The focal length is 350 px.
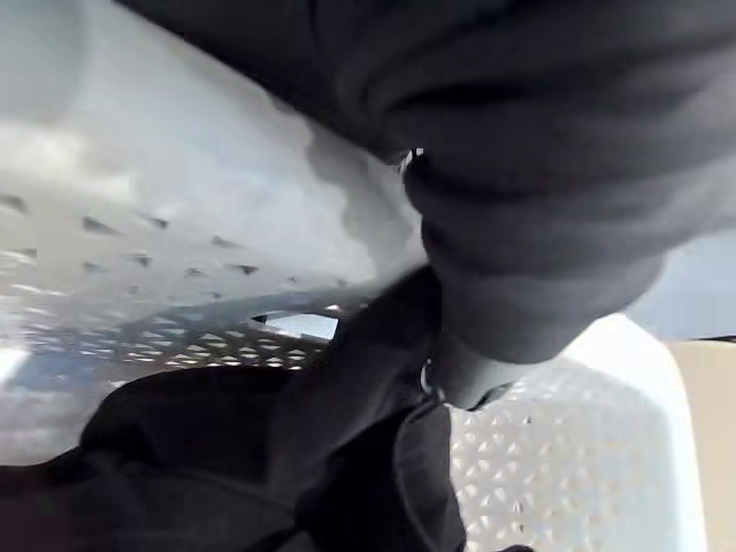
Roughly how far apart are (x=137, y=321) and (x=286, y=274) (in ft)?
0.22

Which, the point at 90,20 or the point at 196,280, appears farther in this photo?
the point at 196,280

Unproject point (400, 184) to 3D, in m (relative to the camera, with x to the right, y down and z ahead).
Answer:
(0.006, -0.023, 0.078)

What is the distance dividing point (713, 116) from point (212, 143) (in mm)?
73

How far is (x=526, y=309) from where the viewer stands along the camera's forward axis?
0.237ft

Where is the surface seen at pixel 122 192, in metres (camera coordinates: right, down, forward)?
(-0.047, -0.018, 0.063)

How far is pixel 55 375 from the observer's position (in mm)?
168

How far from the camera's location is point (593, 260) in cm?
6.1

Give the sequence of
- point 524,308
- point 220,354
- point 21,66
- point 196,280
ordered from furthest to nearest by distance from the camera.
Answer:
point 220,354, point 196,280, point 524,308, point 21,66

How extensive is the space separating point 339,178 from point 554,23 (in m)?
0.04

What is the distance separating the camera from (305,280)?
0.09 metres

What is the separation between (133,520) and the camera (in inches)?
2.67

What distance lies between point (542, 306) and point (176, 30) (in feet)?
0.27

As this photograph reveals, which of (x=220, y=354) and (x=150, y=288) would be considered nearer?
(x=150, y=288)

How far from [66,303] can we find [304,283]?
76mm

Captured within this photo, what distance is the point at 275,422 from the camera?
8.0cm

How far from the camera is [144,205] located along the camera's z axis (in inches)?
2.61

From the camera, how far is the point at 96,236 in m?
0.07

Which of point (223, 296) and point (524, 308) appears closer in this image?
point (524, 308)

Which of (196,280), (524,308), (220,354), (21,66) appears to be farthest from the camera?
(220,354)

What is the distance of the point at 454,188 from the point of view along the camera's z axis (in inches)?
2.30

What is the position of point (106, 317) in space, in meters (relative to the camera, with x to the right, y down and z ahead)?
(-0.092, 0.010, 0.118)
